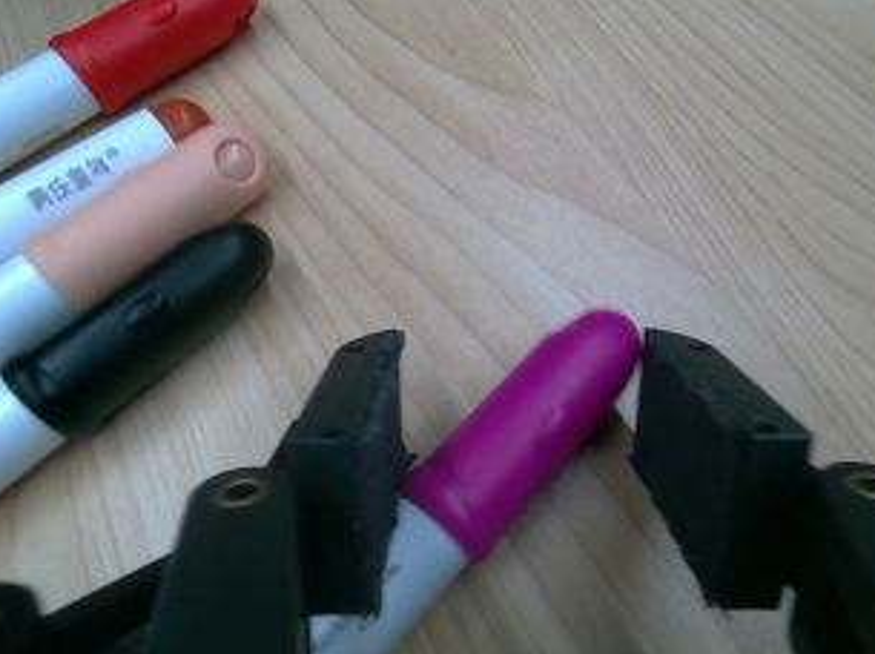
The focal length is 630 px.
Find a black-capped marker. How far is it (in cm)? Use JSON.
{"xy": [67, 385], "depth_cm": 9.9}
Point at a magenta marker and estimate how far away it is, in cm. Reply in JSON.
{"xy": [469, 491], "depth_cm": 9.0}
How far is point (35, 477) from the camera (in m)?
0.11
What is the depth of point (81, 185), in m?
0.12
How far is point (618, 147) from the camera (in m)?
0.14
